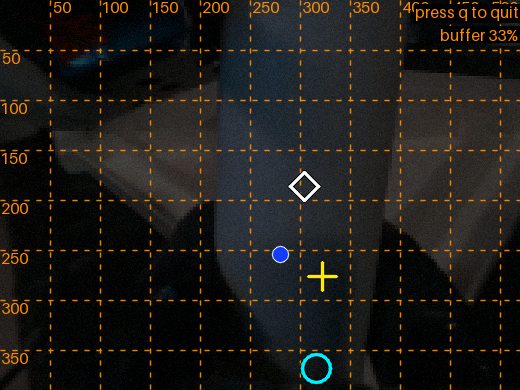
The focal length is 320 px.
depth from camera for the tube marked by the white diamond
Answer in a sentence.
The depth of the tube marked by the white diamond is 6.7 centimetres.
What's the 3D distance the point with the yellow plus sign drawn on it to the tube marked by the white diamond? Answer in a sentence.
The point with the yellow plus sign drawn on it and the tube marked by the white diamond are 2.0 centimetres apart.
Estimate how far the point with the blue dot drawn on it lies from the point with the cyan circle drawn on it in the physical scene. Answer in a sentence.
The actual distance between the point with the cyan circle drawn on it and the point with the blue dot drawn on it is close to 3.1 centimetres.
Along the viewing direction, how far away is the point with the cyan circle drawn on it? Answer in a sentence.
The z-distance from the camera to the point with the cyan circle drawn on it is 7.6 centimetres.
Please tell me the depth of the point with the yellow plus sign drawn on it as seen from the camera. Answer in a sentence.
Looking through the camera, the point with the yellow plus sign drawn on it is about 7.1 centimetres away.
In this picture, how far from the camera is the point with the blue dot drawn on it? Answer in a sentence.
The distance from the camera to the point with the blue dot drawn on it is 7.0 centimetres.
